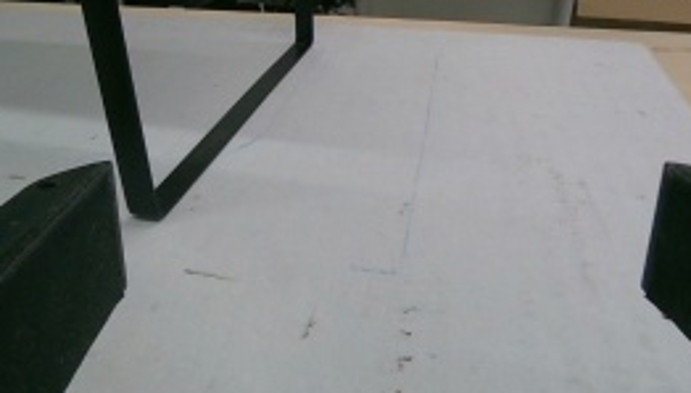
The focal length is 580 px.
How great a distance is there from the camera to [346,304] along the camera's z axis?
0.554 feet

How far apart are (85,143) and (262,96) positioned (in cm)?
8.8

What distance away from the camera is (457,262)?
18.4cm

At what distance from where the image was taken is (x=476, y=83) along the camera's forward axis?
307 millimetres

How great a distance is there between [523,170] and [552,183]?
13 mm

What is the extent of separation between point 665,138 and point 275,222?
0.176 meters

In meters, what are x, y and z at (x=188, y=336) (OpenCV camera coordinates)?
(-0.043, 0.038, 0.159)

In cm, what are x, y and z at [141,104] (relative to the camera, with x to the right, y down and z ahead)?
(-10.4, -4.7, 28.7)

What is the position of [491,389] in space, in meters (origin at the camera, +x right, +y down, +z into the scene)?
(0.036, 0.047, 0.145)

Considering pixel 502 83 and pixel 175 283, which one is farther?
pixel 502 83

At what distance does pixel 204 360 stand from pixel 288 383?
0.94 inches

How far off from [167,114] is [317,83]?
0.270 ft

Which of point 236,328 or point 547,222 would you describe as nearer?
point 236,328

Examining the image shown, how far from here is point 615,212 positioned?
206mm

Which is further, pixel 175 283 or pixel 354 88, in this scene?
pixel 354 88

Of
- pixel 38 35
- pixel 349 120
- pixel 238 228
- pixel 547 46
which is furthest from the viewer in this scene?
pixel 38 35

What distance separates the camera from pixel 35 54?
0.353 metres

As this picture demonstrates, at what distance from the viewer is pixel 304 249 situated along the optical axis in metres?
0.190

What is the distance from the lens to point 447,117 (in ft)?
0.887

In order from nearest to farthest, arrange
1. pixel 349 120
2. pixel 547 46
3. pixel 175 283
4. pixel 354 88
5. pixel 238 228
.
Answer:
pixel 175 283 → pixel 238 228 → pixel 349 120 → pixel 354 88 → pixel 547 46

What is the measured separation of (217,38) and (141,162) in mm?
211

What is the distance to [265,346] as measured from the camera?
156 mm

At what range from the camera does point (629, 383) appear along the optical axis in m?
0.147
